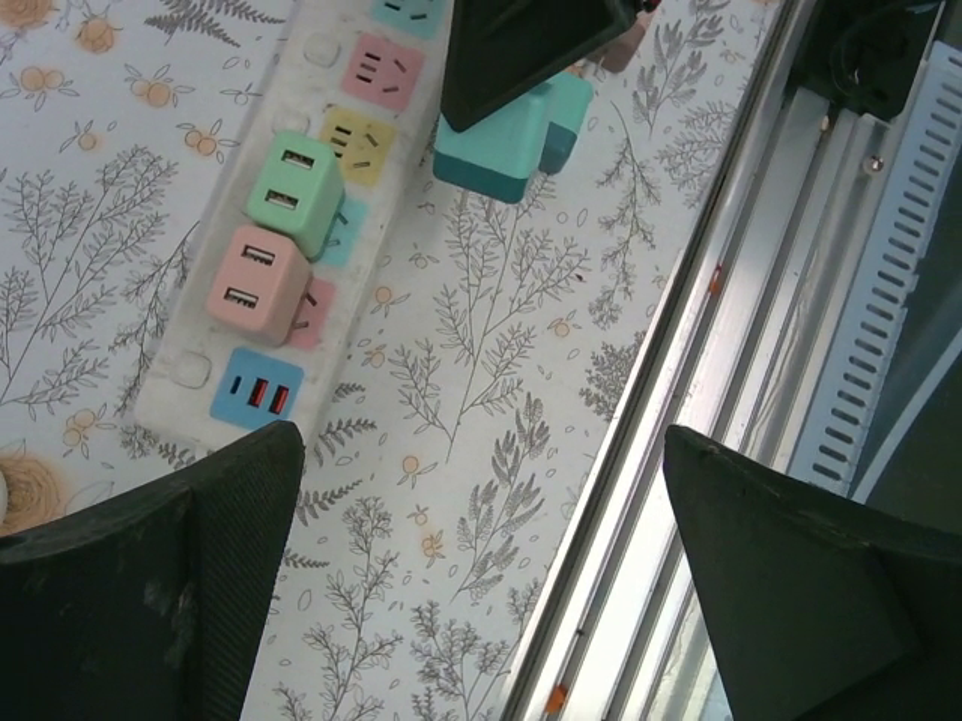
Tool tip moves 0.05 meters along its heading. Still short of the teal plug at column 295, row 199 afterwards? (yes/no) Yes
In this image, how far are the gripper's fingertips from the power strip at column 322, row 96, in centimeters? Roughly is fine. ~21 centimeters
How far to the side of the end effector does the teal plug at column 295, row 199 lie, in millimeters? Left 74 millimeters
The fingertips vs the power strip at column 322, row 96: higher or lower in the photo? Lower
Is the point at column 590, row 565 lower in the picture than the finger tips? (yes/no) Yes
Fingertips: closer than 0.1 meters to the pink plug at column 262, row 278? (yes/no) No
